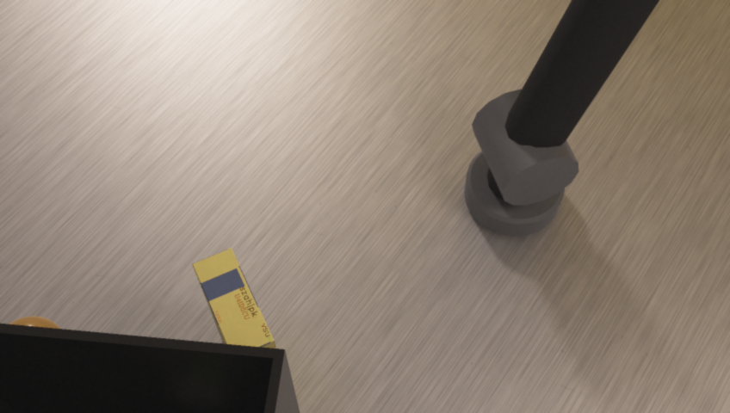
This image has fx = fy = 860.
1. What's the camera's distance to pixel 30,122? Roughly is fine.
approximately 1.05 m
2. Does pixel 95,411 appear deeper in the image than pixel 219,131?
nope
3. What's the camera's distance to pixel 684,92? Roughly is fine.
approximately 1.07 m
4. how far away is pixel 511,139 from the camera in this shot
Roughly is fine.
approximately 0.87 m
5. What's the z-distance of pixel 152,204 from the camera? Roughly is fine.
approximately 0.99 m
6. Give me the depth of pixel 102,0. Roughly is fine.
approximately 1.16 m
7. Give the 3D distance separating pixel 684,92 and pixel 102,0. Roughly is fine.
approximately 0.77 m
